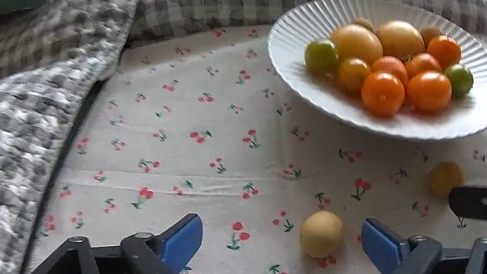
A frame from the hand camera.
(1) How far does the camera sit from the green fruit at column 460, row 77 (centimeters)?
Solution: 21.0 cm.
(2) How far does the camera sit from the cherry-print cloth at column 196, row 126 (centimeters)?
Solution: 24.3 cm.
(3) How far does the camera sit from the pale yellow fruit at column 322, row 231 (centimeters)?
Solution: 16.3 cm.
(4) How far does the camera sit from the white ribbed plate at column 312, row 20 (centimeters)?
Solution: 28.1 cm.
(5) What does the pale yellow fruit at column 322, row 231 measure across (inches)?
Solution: 1.1 in.
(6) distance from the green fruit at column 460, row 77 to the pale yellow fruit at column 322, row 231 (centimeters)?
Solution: 16.6 cm.
